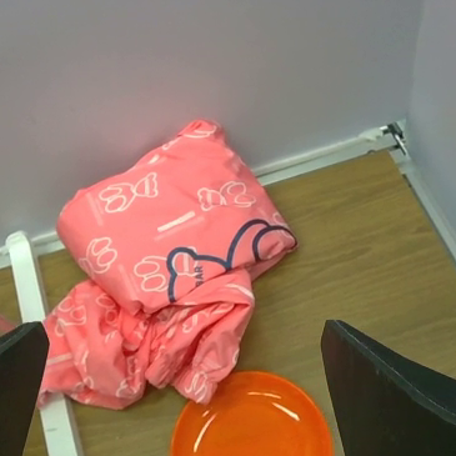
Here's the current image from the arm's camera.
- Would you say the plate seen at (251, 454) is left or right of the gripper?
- Right.
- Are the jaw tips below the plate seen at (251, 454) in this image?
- No.
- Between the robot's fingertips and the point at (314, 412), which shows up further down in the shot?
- The point at (314, 412).
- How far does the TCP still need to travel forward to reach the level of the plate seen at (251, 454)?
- About 8.4 cm.
